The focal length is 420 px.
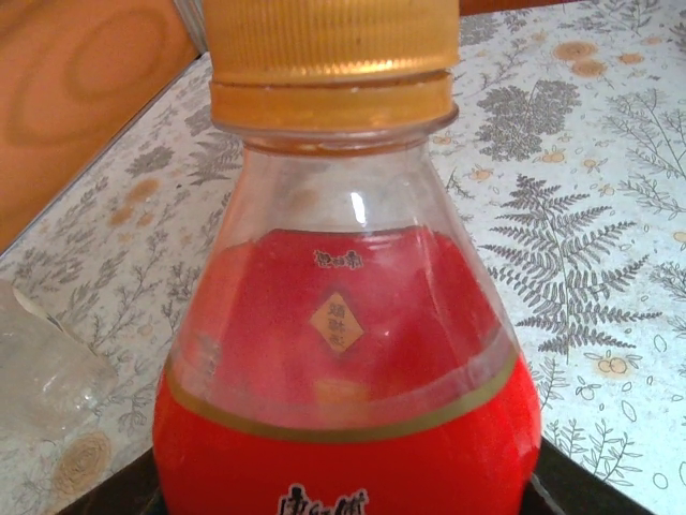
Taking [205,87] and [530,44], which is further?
[205,87]

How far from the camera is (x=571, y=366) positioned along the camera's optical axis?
228mm

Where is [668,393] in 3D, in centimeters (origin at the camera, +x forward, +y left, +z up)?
(20.8, -16.4, -6.9)

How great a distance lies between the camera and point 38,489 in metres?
0.26

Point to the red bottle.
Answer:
(343, 429)

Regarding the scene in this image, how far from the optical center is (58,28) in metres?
0.53

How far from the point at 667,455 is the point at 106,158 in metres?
0.61

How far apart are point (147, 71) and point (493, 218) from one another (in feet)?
2.01

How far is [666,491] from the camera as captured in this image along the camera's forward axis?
0.18 meters

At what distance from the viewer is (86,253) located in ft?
1.35

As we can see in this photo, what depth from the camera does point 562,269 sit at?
269mm

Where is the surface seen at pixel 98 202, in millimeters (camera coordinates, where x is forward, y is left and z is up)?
(472, 280, 62)

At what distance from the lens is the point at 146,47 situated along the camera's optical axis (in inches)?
25.83

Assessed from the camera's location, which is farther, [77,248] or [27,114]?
[27,114]

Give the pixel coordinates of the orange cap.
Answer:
(329, 48)

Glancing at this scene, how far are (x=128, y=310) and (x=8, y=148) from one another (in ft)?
1.04

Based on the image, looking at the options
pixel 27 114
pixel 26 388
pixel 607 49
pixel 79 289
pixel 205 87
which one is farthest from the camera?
pixel 205 87

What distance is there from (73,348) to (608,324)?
0.33 metres

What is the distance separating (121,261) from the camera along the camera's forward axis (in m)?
0.39
